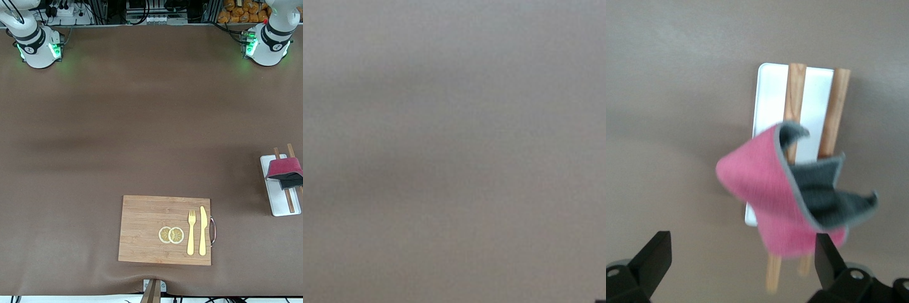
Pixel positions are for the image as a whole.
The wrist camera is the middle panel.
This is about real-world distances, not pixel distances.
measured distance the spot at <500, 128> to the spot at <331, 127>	17.6 centimetres.
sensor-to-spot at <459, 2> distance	59.5 centimetres.
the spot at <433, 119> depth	62.6 centimetres.
